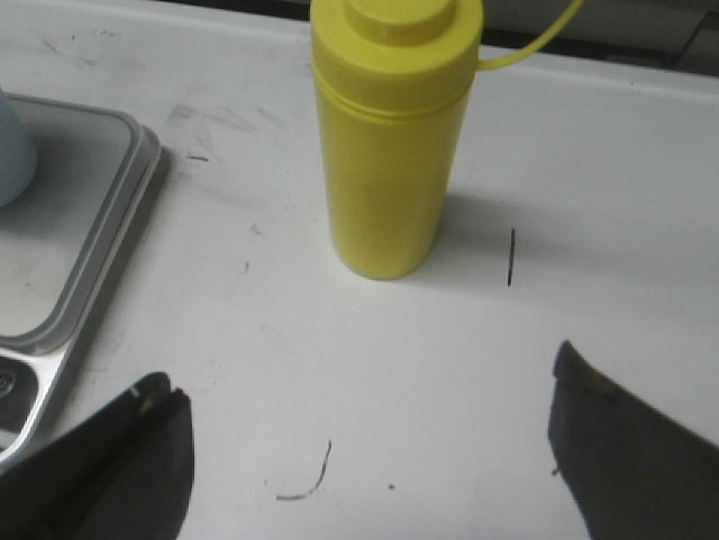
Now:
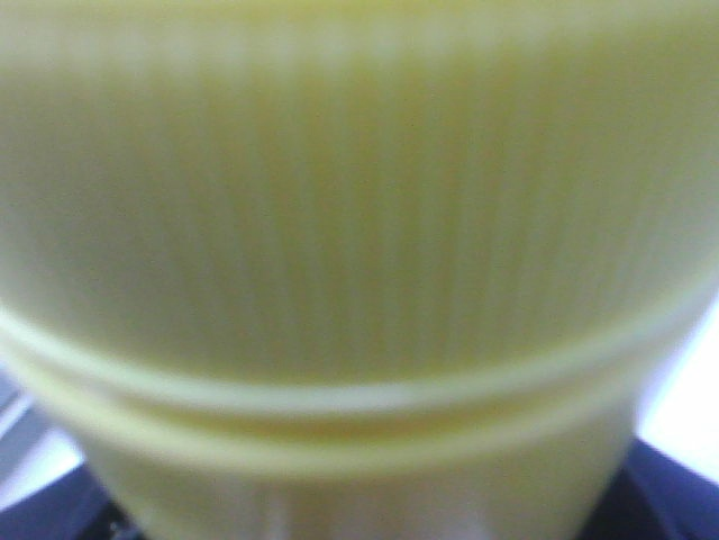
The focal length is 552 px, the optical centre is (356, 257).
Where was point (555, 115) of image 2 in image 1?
out of view
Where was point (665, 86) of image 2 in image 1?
out of view
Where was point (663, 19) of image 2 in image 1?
out of view
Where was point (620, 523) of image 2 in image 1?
on the gripper
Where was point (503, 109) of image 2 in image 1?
out of view
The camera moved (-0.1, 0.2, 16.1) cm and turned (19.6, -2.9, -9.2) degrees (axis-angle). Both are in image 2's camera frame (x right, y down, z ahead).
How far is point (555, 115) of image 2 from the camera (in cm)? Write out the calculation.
In image 1: out of view, so can't triangulate
Depth ≈ 13.6 cm
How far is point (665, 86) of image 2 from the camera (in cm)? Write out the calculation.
In image 1: out of view, so can't triangulate
Depth ≈ 13.9 cm
